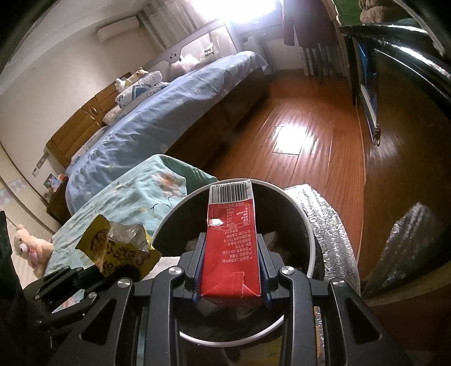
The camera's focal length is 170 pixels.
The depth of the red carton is 3.8 in.
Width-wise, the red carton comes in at 1.2 in.
